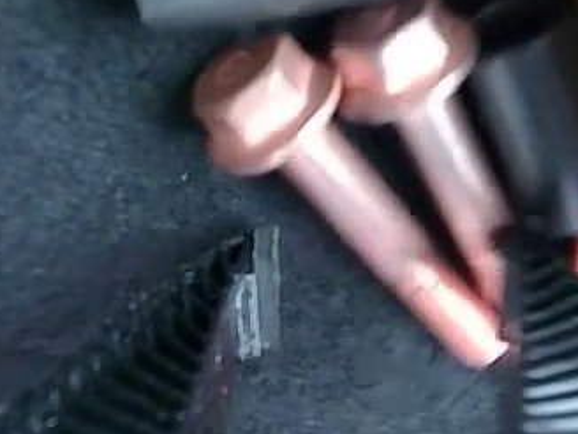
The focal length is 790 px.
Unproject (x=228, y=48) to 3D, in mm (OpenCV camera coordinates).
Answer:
(-8, -22, 105)

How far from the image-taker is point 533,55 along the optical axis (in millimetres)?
99

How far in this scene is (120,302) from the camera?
12.7 cm

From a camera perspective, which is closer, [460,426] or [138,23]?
[138,23]

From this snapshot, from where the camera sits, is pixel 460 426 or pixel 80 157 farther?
pixel 460 426

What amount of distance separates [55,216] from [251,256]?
28mm

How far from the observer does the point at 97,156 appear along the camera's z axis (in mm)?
113

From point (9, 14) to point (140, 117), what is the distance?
2.1 centimetres

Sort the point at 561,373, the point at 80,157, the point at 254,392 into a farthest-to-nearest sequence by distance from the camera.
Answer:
the point at 254,392 → the point at 80,157 → the point at 561,373

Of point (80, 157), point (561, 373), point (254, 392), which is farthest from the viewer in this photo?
point (254, 392)

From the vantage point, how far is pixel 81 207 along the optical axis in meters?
0.117

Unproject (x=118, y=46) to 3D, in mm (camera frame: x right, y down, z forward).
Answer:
(-22, -22, 104)

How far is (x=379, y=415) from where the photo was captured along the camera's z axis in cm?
14.7

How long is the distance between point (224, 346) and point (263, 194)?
2.3 centimetres

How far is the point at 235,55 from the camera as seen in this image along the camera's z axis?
0.102 meters

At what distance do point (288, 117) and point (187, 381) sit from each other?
0.034m

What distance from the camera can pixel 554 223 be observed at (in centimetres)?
11.3

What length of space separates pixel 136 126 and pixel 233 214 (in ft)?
0.065

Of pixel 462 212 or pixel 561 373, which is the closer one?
pixel 561 373

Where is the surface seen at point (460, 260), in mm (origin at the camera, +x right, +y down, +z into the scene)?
(28, 7, 128)

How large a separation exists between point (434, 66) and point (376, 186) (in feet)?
0.073

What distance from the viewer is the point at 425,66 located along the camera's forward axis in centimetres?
9.8

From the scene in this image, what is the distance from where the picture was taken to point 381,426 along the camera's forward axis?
0.489 ft
